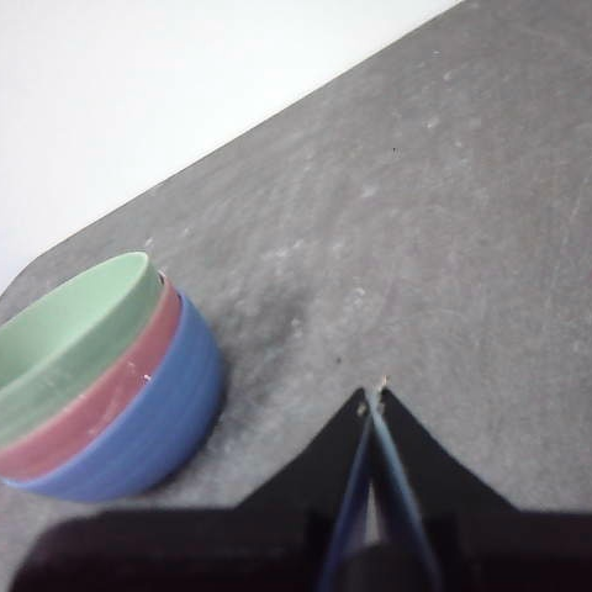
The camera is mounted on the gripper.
(1) Tell me whether the red bowl seen at (64, 434) is left or right of the end effector.
Solution: left
(2) The red bowl seen at (64, 434): does the gripper go up or down in its camera picture to point straight at it?
Solution: down
(3) Camera distance of the red bowl seen at (64, 434)?
Solution: 28.6 cm
(4) My fingers need to get to the blue bowl seen at (158, 432). Left or right, up or down, forward or back, by how much each?
Solution: left by 12.0 cm, down by 11.4 cm, forward by 14.9 cm
